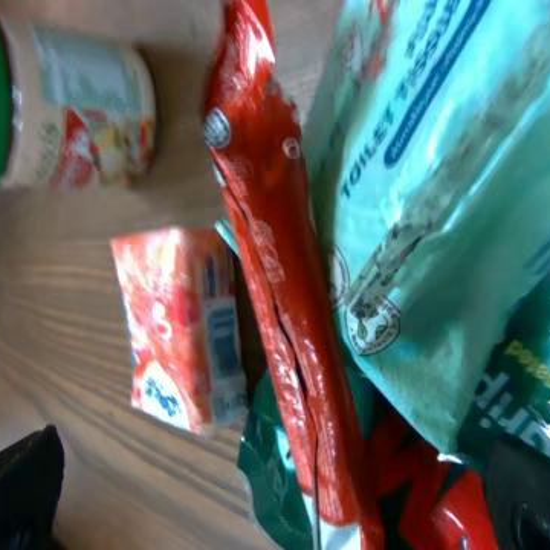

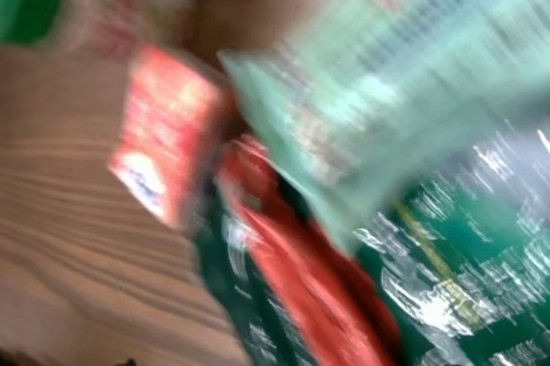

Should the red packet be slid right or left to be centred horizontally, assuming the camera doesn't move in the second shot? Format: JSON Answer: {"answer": "right"}
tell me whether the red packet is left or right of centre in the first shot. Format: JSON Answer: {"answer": "left"}
